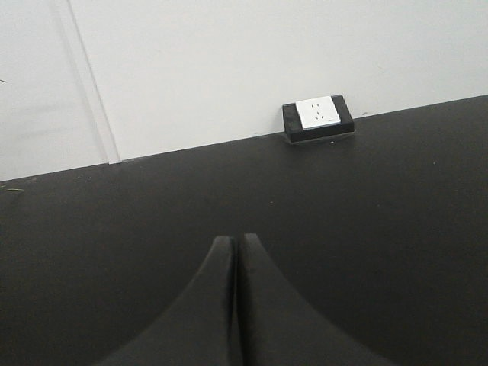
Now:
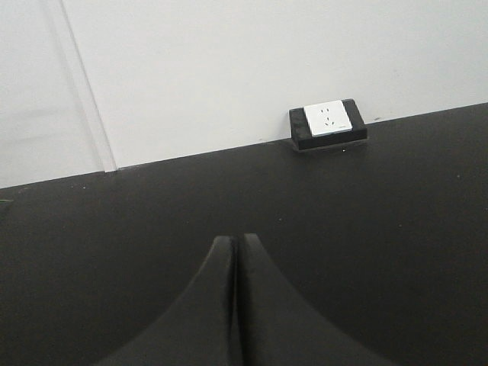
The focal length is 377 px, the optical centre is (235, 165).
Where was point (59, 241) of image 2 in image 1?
[70, 224]
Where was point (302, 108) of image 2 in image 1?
[294, 103]
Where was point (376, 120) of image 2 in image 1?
[363, 114]
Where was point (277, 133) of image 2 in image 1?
[271, 126]
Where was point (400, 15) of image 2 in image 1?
[385, 17]
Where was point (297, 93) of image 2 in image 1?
[290, 89]
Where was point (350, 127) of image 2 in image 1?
[338, 121]
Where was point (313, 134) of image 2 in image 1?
[304, 127]
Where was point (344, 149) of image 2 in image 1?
[332, 141]
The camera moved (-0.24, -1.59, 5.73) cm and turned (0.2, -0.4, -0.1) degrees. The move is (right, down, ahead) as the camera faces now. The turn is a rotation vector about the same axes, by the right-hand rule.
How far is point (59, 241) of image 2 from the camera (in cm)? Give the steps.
Same point in image 1: (70, 224)
Lens distortion: small
Corrected for the turn = (70, 224) rotated by (-0.2, 0.4, 0.1) degrees = (73, 225)
Parallax in y = 225 − 241 = -16 px
Pixels from centre = 225 − 165 = 60 px
Depth = (focal length × move down − pixels from centre × move ahead) ÷ parallax = (377 × (-1.59) − 60 × 5.73) ÷ (-16) = (-599.43 − 343.8) ÷ (-16) = -943.23 ÷ (-16) = 59.0 cm
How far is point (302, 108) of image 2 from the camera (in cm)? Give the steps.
Same point in image 1: (294, 103)
Lens distortion: small
Corrected for the turn = (294, 103) rotated by (-0.2, 0.4, 0.1) degrees = (297, 104)
Parallax in x = 297 − 302 = -5 px, too small to triangulate
Depth ≈ 83.3 cm
